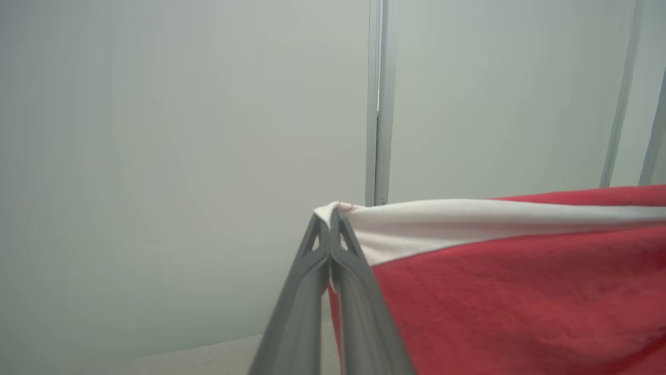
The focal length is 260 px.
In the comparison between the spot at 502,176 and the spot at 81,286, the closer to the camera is the spot at 81,286.
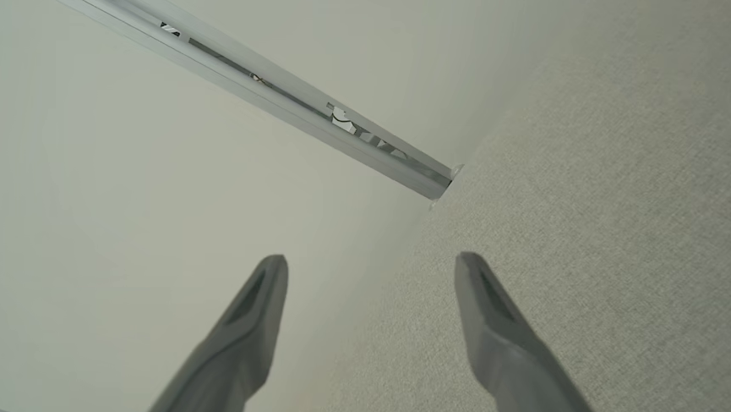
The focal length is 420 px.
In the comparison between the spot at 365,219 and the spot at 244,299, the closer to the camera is the spot at 244,299.
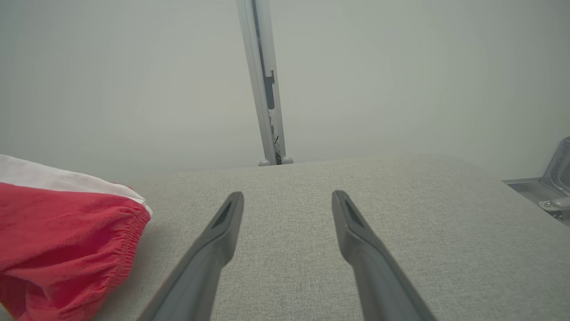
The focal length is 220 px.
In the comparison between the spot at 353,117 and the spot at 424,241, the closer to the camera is the spot at 424,241.
